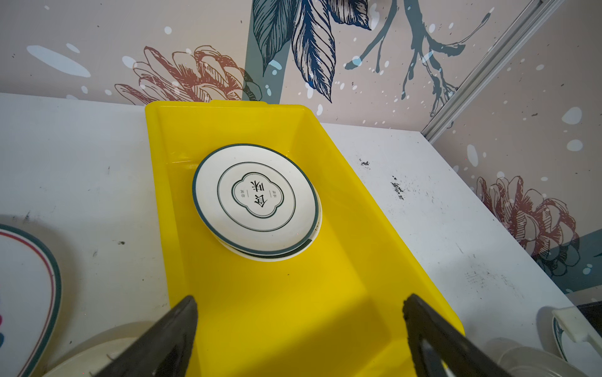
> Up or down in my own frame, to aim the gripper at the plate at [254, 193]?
down
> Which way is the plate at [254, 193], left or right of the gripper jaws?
left
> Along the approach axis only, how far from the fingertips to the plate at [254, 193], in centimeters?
20.8 cm
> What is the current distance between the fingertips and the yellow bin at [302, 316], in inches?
7.5 in
